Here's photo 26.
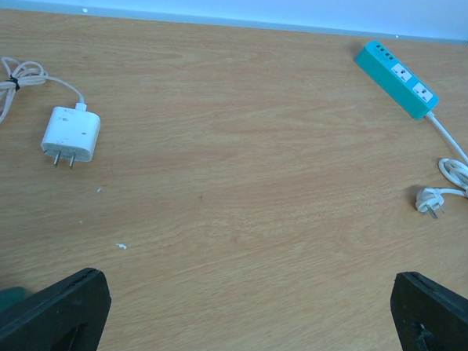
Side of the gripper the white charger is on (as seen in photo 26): left
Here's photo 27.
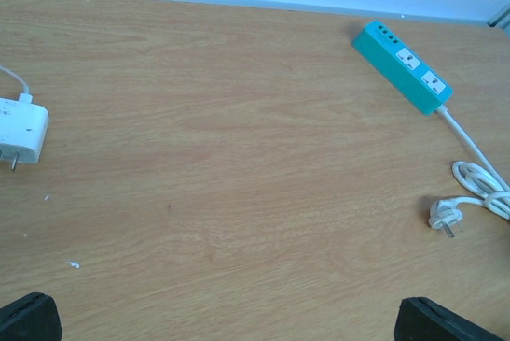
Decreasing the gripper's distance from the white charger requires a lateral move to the left.
